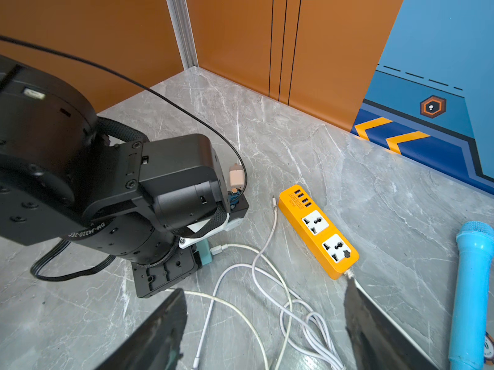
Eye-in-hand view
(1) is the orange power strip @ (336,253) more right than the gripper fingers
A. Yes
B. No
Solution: A
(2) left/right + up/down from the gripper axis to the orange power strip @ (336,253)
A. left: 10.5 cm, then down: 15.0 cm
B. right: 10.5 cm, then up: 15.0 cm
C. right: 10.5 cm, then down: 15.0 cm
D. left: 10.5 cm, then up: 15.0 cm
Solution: C
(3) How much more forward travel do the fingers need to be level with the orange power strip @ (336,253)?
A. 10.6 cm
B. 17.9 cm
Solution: B
